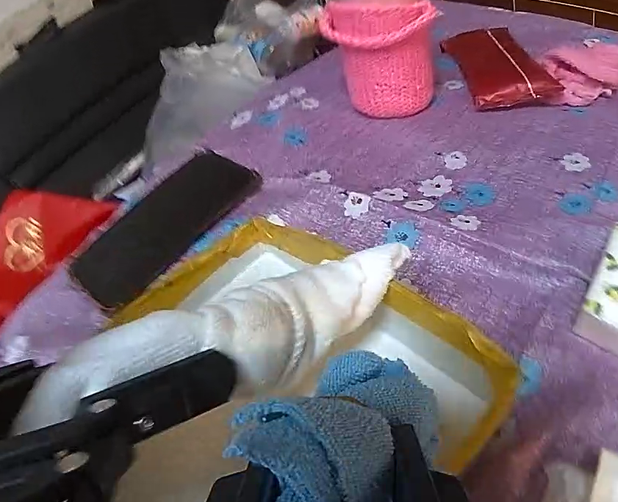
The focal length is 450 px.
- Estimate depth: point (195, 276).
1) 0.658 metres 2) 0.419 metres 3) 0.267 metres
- 3
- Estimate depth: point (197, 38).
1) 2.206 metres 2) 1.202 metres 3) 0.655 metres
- 2
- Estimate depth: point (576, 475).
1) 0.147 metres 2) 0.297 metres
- 1
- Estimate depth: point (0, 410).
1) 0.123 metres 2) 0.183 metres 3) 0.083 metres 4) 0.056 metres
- 1
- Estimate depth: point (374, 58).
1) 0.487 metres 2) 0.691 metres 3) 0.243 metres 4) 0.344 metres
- 4
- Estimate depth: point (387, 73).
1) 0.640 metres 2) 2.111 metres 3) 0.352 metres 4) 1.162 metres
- 3
